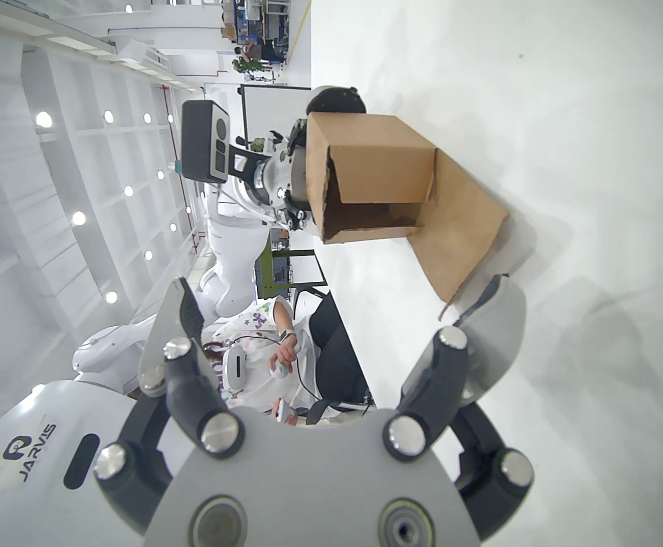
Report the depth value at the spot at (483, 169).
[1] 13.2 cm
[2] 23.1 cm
1
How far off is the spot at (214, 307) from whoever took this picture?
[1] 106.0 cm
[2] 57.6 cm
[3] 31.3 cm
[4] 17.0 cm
2
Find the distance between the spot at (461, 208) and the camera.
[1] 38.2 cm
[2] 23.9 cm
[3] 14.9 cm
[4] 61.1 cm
3
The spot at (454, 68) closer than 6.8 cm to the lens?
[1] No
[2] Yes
1
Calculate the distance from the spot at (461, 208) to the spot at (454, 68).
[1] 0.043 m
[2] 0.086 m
2
